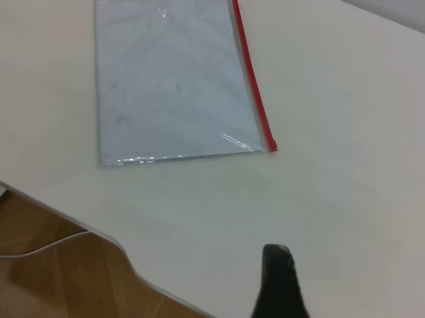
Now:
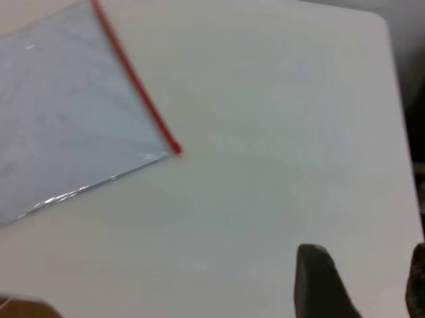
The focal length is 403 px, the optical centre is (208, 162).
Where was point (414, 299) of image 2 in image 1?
on the gripper
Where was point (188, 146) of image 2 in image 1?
[284, 147]
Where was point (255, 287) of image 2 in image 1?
[313, 301]
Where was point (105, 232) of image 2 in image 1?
[188, 202]
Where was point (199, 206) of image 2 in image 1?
[279, 207]
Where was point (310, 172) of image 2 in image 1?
[400, 210]
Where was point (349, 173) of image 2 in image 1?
out of view
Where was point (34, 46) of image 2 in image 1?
[170, 18]
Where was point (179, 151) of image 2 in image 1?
[274, 150]
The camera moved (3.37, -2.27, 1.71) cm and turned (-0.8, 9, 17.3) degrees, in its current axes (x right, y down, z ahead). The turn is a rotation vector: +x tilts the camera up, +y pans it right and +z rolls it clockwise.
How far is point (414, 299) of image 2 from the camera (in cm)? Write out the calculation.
Match in image 1: it moves with the camera, so can't triangulate
Estimated depth ~ 12.4 cm
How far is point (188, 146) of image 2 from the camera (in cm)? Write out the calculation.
Match in image 1: (284, 147)
Lens distortion: small
Corrected for the turn = (284, 147) rotated by (0.8, -9, -17.3) degrees = (212, 130)
Parallax in x = 212 - 188 = 24 px
Pixels from centre = 212 - 208 = 4 px
Depth = (focal length * move right - pixels from centre * move ahead) / parallax = (403 * 3.37 - 4 * 1.71) / 24 = (1358.11 - 6.84) / 24 = 1351.27 / 24 = 56.3 cm
